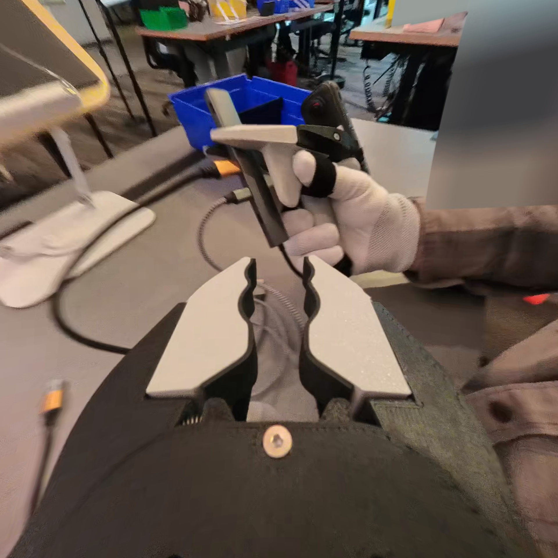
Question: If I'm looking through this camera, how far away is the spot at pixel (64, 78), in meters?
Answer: 0.289 m

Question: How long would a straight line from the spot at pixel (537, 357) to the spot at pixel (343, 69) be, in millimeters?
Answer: 4991 mm

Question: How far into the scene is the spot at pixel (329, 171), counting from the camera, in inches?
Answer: 7.3 in

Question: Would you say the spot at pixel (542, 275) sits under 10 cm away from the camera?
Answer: No

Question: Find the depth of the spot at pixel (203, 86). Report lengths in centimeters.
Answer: 53.0 cm

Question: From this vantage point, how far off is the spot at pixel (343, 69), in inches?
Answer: 146.7 in

